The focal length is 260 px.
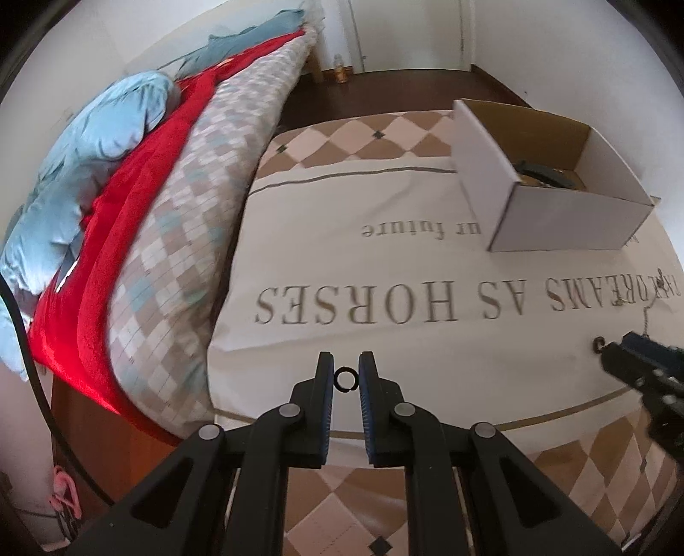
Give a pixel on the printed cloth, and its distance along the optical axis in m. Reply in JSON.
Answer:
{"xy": [385, 265], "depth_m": 0.189}

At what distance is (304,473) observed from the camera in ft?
0.435

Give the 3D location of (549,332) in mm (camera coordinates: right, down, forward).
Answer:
(145, 29, 142)

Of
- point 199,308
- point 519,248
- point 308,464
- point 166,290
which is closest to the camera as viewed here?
point 308,464

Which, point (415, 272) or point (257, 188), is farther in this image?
point (257, 188)

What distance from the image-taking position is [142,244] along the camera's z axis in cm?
22.3

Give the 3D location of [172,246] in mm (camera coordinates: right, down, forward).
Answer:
(-186, -48, 240)

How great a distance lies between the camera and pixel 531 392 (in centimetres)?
12.8

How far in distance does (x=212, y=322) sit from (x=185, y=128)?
35.0 cm

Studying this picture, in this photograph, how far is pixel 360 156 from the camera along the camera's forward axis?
25.4cm

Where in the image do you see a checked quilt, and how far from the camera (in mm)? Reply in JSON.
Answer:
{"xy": [180, 223], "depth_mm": 254}

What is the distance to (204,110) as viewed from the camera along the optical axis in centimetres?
38.4

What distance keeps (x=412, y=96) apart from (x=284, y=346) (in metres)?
1.606

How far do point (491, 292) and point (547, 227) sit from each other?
0.223ft

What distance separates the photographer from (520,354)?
0.141 m

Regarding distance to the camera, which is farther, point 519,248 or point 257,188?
point 257,188

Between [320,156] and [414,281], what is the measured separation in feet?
0.607

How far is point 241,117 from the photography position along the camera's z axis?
38.4cm

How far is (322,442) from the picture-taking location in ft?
0.225

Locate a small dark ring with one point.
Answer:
[345, 379]
